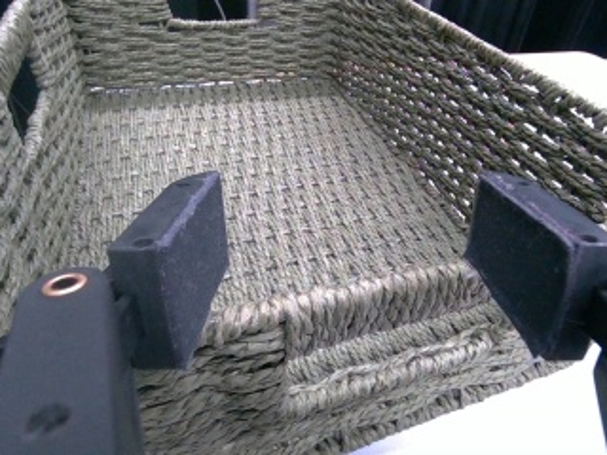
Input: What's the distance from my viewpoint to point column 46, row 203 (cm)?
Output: 21.5 cm
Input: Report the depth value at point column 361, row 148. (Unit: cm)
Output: 35.8 cm
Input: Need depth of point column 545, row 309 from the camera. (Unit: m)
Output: 0.079 m
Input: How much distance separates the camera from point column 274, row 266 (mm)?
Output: 250 mm
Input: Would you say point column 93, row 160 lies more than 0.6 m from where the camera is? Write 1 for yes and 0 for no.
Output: 0
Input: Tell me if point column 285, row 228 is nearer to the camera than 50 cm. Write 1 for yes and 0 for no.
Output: 1
